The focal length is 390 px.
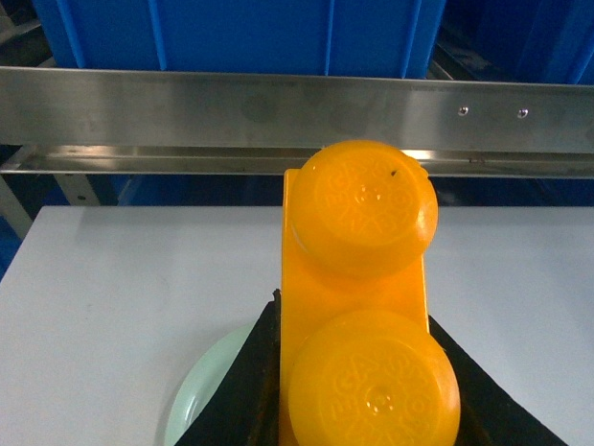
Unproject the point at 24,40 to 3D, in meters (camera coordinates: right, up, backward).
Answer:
(-0.258, 0.173, -0.378)

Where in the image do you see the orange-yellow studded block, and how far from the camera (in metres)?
(360,269), 0.068 metres

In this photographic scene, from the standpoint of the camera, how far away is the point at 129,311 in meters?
0.37

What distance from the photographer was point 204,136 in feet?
1.15

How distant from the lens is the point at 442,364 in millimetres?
62

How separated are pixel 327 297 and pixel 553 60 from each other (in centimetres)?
37.6

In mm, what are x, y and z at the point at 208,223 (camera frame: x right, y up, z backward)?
(-101, -2, -448)

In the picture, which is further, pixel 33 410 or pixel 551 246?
pixel 551 246

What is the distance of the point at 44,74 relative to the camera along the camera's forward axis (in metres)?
0.31

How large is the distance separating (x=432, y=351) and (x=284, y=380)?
0.094 feet

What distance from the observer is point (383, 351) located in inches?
2.46

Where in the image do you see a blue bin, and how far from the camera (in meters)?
[242,30], 0.301 meters

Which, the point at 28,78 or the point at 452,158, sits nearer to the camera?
the point at 28,78

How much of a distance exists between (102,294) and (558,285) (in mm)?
473

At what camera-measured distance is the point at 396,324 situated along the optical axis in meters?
0.07

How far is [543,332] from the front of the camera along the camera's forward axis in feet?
1.22

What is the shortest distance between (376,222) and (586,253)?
50.1cm

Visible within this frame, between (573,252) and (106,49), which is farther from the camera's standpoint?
(573,252)

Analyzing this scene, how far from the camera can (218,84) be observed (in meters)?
0.32
